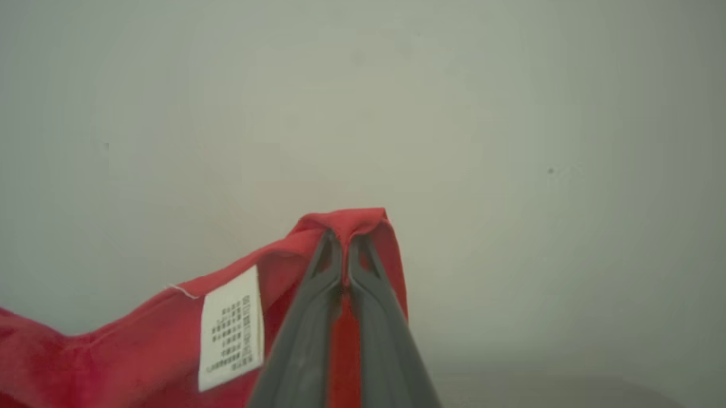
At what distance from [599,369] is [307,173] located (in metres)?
0.547

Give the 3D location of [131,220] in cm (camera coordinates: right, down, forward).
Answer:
(-34.9, 2.5, 42.5)

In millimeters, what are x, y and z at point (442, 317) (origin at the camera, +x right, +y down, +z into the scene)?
(118, 168, 419)

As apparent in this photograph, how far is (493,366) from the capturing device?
448 mm

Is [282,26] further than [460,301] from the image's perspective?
No

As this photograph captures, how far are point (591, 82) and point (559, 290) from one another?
0.270m

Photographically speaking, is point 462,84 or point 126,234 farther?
point 126,234

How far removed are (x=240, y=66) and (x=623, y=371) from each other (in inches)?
28.78

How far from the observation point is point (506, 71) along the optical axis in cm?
36.3

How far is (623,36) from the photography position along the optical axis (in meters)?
0.340

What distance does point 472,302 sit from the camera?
1.346ft

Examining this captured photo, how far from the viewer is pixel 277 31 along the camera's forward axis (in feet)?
1.206

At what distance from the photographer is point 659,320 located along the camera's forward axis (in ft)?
1.318

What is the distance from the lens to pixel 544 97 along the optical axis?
36.3 cm

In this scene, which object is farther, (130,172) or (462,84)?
(130,172)

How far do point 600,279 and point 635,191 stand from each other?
12.4cm

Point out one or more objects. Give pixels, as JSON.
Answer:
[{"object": "garment", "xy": [154, 348]}, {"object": "white care label", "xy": [232, 329]}]

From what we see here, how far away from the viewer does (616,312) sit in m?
0.403
